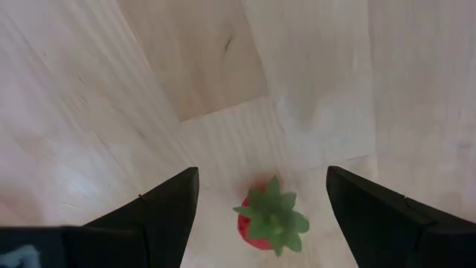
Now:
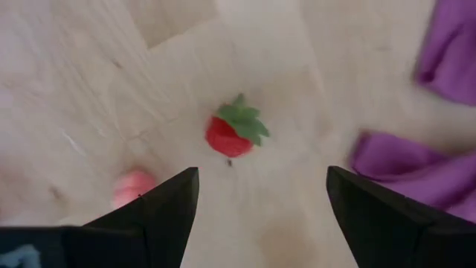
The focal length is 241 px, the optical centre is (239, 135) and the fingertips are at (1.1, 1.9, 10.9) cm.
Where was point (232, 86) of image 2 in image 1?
[271, 167]
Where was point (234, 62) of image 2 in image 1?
[282, 144]
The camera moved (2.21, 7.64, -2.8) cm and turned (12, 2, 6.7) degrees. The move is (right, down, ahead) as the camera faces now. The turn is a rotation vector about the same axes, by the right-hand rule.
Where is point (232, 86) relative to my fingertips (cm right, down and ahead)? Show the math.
Same point in image 1: (271, 167)
Lens distortion: small
With the camera's turn undone = (271, 167) rotated by (-12, -2, -6.7) degrees = (271, 217)
Parallax in y = 217 - 86 = 131 px
Pixels from centre = 217 - 135 = 82 px
Depth = (focal length * move down - pixels from centre * move ahead) / parallax = (241 * 7.64 - 82 * (-2.8)) / 131 = (1841.24 - (-229.6)) / 131 = 2070.84 / 131 = 15.8 cm
Right of the camera = (x - centre x) * depth / focal length = (232 - 239) * 15.8 / 241 = -0.5 cm
Down from the camera = (y - centre y) * depth / focal length = (86 - 135) * 15.8 / 241 = -3.2 cm
From the fingertips = (right, down, depth) - fingertips = (-0.5, -3.2, 15.8) - (1.1, 1.9, 10.9) = (-1.6, -5.1, 4.9) cm
Between the fingers? no
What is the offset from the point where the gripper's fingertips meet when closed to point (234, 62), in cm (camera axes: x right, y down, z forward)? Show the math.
Same point in image 1: (282, 144)
Lens distortion: small
With the camera's turn undone = (282, 144) rotated by (-12, -2, -6.7) degrees = (278, 191)
Parallax in y = 191 - 62 = 129 px
Pixels from centre = 191 - 135 = 56 px
Depth = (focal length * move down - pixels from centre * move ahead) / parallax = (241 * 7.64 - 56 * (-2.8)) / 129 = (1841.24 - (-156.8)) / 129 = 1998.04 / 129 = 15.5 cm
Right of the camera = (x - centre x) * depth / focal length = (234 - 239) * 15.5 / 241 = -0.3 cm
Down from the camera = (y - centre y) * depth / focal length = (62 - 135) * 15.5 / 241 = -4.7 cm
From the fingertips = (right, down, depth) - fingertips = (-0.3, -4.7, 15.5) - (1.1, 1.9, 10.9) = (-1.4, -6.6, 4.6) cm
Between the fingers? no
